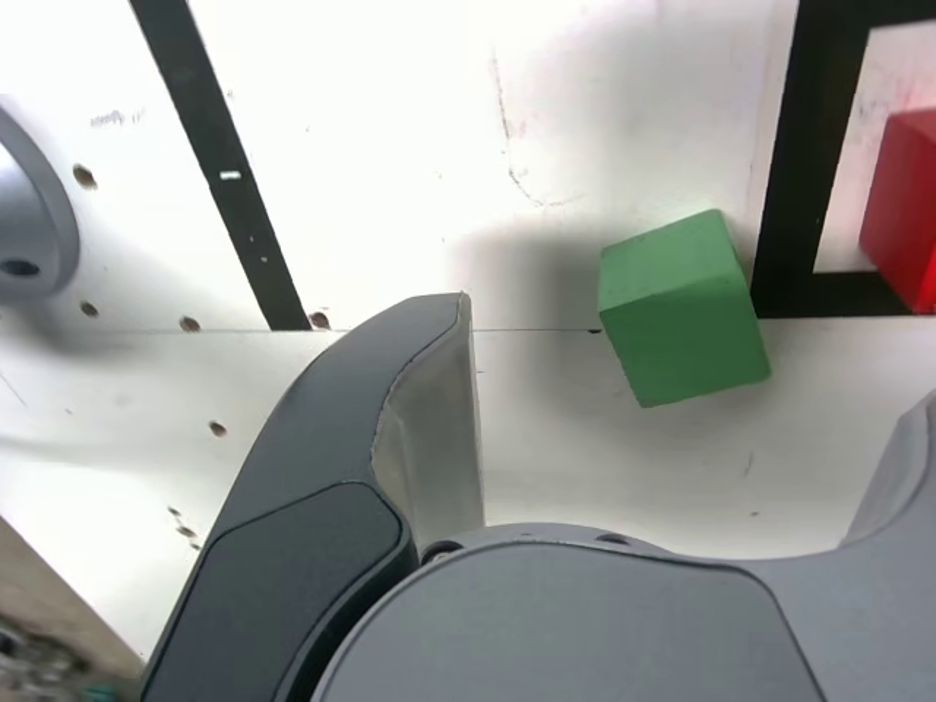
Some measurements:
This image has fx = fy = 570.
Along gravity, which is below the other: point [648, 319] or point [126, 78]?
point [126, 78]
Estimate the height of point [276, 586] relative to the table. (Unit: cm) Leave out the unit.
15.2
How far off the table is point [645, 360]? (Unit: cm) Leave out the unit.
4.1
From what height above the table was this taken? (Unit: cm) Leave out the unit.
18.2
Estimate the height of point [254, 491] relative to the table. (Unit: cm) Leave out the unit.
13.9
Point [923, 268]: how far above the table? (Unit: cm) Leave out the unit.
3.7
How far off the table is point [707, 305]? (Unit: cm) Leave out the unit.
4.1
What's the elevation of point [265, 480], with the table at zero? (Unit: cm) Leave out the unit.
13.7
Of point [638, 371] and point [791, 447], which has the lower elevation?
point [791, 447]
